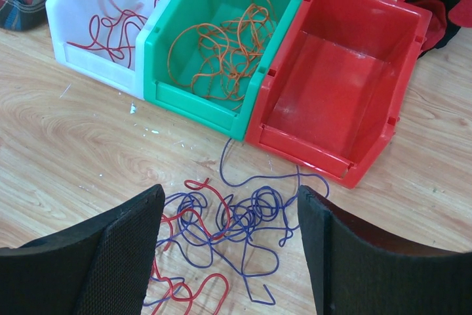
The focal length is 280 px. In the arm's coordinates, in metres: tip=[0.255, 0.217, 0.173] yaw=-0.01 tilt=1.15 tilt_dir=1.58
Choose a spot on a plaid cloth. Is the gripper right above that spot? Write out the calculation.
Plaid cloth: at (14, 14)
Where the gripper would land: (243, 215)
Error right in the image ≈ -0.296 m
Error up in the image ≈ 0.250 m
Image right, in the arm's axes = (cos(yaw), sin(yaw)) = (cos(-0.01), sin(-0.01)) = (1.000, -0.010)
Image up, in the arm's axes = (-sin(yaw), cos(yaw)) = (0.010, 1.000)
Move = error right × image right + error up × image up = -0.296 × (1.000, -0.010) + 0.250 × (0.010, 1.000) = (-0.293, 0.253) m
New position = tip + move = (0.255, 0.217) + (-0.293, 0.253) = (-0.038, 0.470) m
Length of the move = √((-0.293)² + 0.253²) = 0.387 m
Lined up (within 0.02 m)? 0.387 ≥ 0.02, so no
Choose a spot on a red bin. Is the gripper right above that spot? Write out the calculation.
Red bin: at (325, 118)
Where the gripper would land: (243, 215)
Error right in the image ≈ 0.094 m
Error up in the image ≈ 0.109 m
Image right, in the arm's axes = (cos(yaw), sin(yaw)) = (cos(-0.01), sin(-0.01)) = (1.000, -0.010)
Image up, in the arm's axes = (-sin(yaw), cos(yaw)) = (0.010, 1.000)
Move = error right × image right + error up × image up = 0.094 × (1.000, -0.010) + 0.109 × (0.010, 1.000) = (0.095, 0.108) m
New position = tip + move = (0.255, 0.217) + (0.095, 0.108) = (0.350, 0.325) m
Length of the move = √(0.095² + 0.108²) = 0.144 m
Lined up (within 0.02 m)? 0.144 ≥ 0.02, so no
